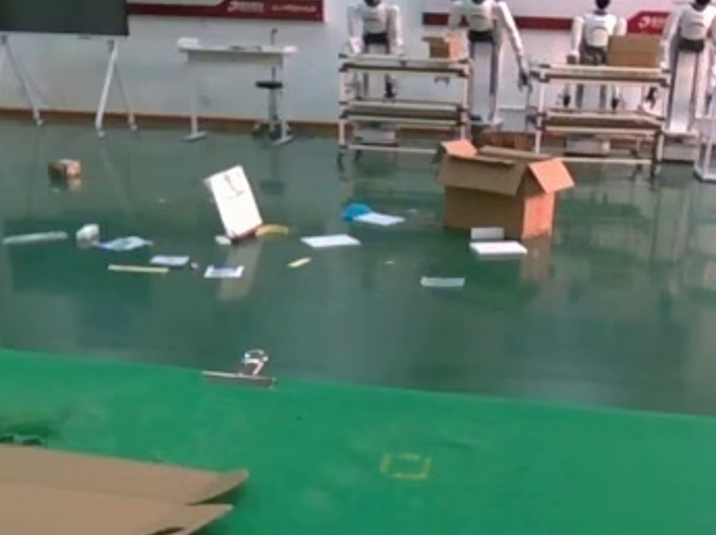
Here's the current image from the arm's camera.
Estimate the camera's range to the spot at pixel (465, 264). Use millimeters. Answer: Maybe 3848 millimeters.
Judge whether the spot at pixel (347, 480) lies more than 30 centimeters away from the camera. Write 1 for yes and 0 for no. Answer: 1
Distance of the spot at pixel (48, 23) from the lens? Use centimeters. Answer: Somewhere near 698.0 centimeters.
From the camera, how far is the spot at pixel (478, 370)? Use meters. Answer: 2.840 meters, roughly.
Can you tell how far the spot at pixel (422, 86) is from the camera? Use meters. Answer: The spot at pixel (422, 86) sits about 6.036 meters away.
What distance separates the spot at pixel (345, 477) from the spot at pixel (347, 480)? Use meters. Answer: Best guess: 0.002 meters.
